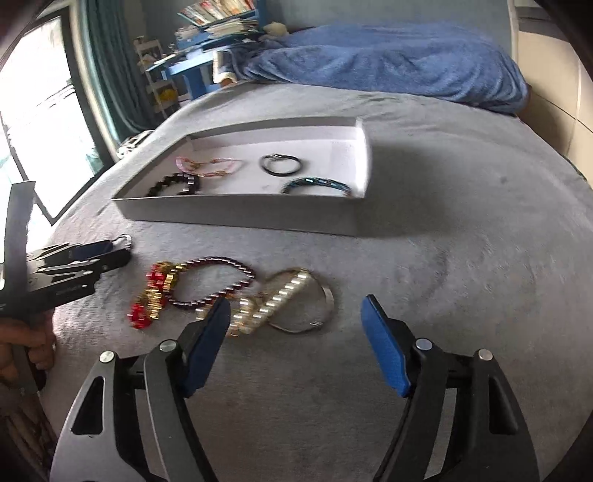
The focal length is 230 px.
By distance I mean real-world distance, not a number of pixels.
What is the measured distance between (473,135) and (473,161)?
0.522 ft

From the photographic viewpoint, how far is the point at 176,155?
321 millimetres

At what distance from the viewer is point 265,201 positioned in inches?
6.46

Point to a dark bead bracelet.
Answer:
[219,278]

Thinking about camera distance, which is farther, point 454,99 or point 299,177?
point 454,99

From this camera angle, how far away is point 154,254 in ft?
0.63

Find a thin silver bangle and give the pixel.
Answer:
[328, 300]

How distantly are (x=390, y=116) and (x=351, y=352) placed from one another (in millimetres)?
448

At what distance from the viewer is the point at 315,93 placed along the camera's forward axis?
1.880 feet

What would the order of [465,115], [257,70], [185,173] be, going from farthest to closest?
[257,70], [465,115], [185,173]

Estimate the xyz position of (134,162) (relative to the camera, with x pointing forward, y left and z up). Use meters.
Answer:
(0.388, 0.349, 0.177)

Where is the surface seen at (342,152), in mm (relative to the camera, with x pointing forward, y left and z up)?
(265, -61, 113)

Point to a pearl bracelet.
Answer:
(274, 300)

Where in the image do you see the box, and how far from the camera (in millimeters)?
(241, 215), 183 millimeters

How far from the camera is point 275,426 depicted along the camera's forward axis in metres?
0.09

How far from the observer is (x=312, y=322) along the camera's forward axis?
0.13m

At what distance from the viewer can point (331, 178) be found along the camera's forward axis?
22.9cm

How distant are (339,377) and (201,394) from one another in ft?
0.26

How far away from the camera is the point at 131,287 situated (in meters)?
0.17

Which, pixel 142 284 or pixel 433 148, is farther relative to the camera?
pixel 433 148

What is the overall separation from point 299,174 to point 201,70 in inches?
80.74
